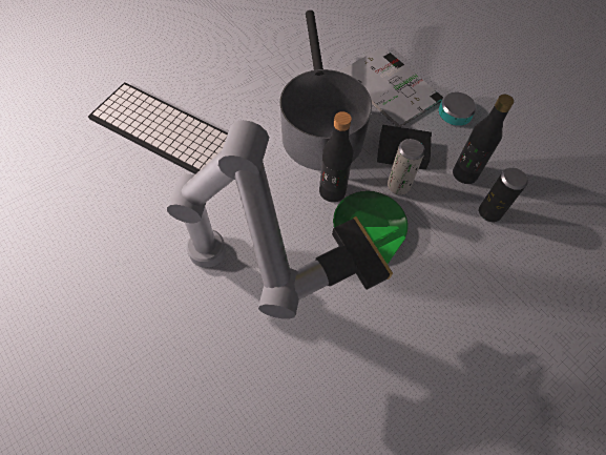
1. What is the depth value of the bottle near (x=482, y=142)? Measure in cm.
94.9 centimetres or so.
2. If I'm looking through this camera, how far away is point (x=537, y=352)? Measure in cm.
Close to 87.6 centimetres.
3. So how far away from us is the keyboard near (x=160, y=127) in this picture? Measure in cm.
That's 110.2 centimetres.
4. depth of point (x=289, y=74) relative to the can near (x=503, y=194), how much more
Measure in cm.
Around 29.4 centimetres, I think.
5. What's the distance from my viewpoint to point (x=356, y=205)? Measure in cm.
I'd estimate 101.9 centimetres.
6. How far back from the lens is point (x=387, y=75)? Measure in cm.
Looks like 121.4 centimetres.
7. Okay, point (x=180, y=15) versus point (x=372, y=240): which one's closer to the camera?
Point (x=372, y=240) is nearer the lens.
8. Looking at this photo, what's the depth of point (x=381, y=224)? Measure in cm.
Maybe 100.4 centimetres.
